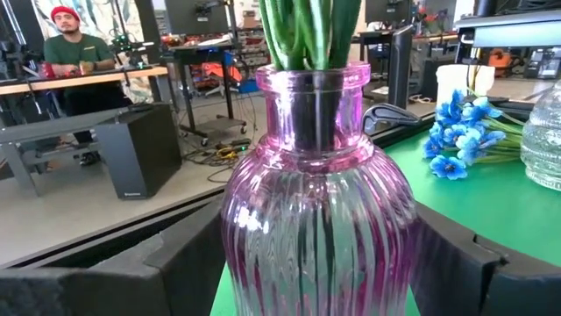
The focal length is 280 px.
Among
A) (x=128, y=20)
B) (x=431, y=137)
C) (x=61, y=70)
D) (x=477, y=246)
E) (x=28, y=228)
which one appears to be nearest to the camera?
(x=477, y=246)

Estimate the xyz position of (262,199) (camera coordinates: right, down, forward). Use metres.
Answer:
(-0.005, 0.010, 0.076)

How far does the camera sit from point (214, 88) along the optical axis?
4.684 m

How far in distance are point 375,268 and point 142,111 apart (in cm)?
233.4

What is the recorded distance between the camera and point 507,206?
224 mm

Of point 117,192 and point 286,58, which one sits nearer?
point 286,58

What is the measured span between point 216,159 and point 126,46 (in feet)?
4.535

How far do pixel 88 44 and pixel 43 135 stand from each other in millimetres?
896

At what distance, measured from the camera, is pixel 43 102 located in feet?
7.256

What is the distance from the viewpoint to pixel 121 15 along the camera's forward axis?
375.5 centimetres

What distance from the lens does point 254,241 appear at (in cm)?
7.6

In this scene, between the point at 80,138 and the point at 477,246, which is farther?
the point at 80,138

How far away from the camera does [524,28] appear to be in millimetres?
616

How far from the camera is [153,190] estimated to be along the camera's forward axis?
208.0 cm

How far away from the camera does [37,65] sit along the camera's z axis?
7.278 ft

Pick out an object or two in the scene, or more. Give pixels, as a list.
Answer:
- ribbed pink glass vase (320, 229)

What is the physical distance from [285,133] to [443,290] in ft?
0.194

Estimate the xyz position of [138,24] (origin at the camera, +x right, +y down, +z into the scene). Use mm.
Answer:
(-1991, -1884, 3890)
